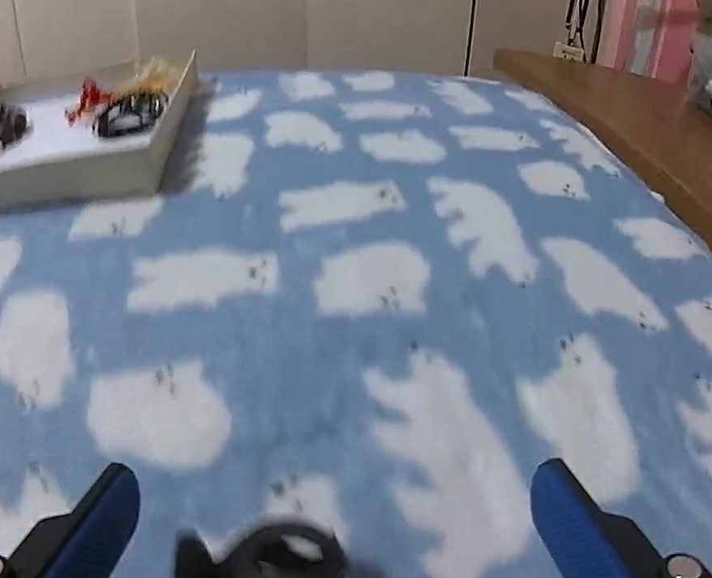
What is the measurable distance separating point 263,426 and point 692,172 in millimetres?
463

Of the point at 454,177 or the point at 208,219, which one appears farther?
the point at 454,177

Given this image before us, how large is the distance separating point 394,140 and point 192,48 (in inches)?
36.48

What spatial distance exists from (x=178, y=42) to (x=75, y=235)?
0.979 metres

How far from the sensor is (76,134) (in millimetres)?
371

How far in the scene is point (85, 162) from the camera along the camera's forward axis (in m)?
0.270

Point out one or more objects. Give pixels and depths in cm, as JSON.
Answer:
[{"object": "tray", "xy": [6, 185], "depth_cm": 26.6}]

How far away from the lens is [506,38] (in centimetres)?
113.2

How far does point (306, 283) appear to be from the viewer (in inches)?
9.36

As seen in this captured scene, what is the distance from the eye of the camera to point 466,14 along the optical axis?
108.2 cm

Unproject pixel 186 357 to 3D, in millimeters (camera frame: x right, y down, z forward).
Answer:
(-71, 28, 199)

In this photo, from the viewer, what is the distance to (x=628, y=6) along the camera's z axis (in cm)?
104.0

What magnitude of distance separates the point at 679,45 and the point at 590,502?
49.80 inches

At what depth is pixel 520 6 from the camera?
1.078 meters

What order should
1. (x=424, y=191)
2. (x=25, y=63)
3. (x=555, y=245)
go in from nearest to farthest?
1. (x=555, y=245)
2. (x=424, y=191)
3. (x=25, y=63)

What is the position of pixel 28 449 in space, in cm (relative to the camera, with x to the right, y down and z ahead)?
(-12.6, 6.1, 15.6)

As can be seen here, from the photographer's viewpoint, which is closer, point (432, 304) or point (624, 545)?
point (624, 545)

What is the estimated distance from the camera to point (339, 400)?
187 mm
